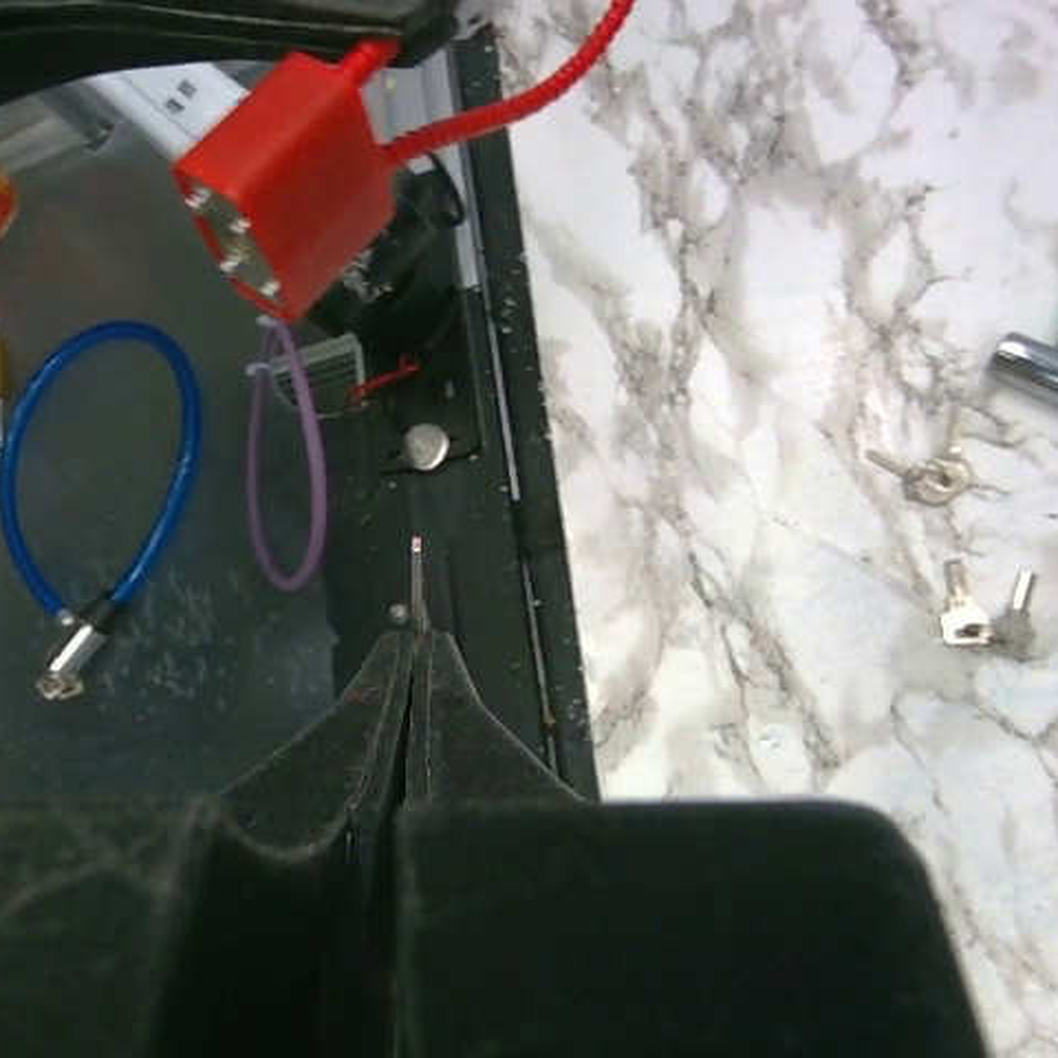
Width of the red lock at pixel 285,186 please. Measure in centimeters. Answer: I'd put it at 3.5 cm.
